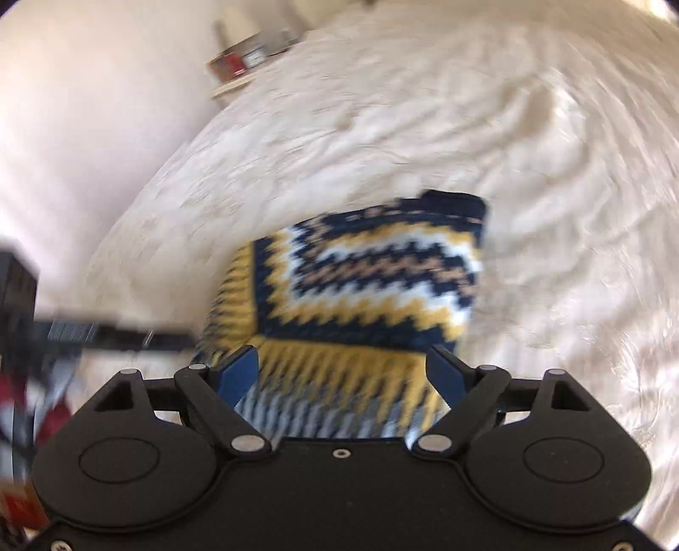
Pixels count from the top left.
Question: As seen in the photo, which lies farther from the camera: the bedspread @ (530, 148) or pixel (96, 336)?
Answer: bedspread @ (530, 148)

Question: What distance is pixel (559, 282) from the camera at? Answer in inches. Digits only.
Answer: 8.0

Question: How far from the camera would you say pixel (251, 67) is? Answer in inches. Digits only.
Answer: 53.9

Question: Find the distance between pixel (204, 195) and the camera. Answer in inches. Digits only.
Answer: 18.9

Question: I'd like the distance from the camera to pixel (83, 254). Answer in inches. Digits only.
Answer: 39.7

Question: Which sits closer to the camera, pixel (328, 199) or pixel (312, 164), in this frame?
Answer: pixel (328, 199)

